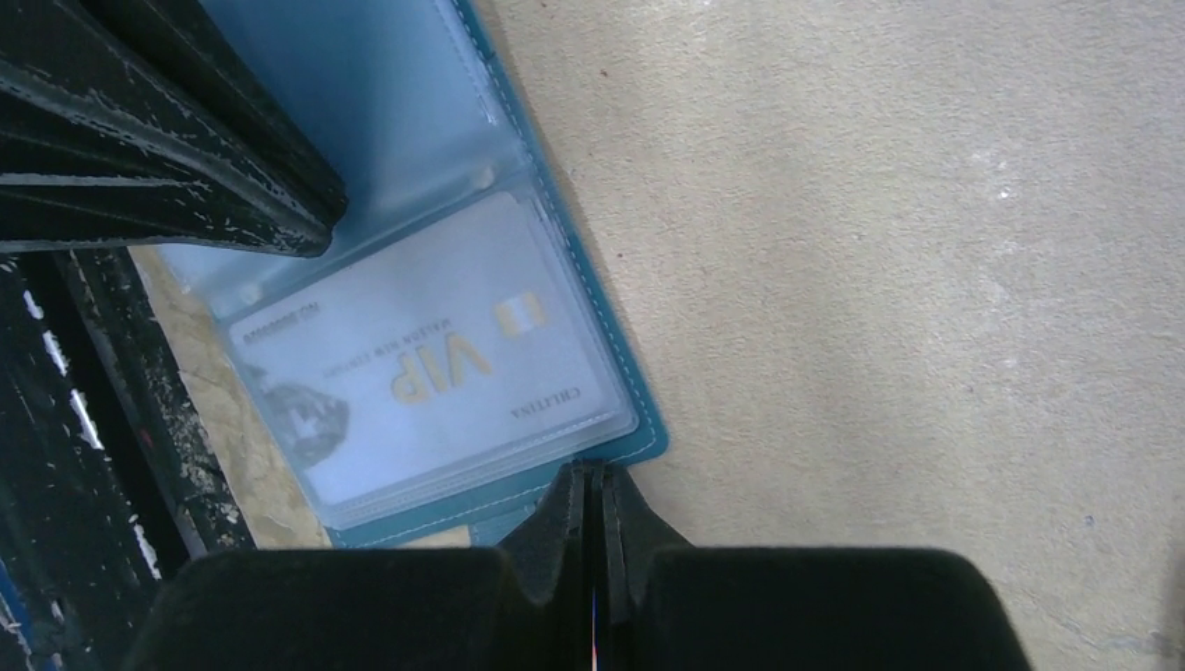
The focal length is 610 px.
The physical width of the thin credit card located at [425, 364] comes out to 2.3 in.
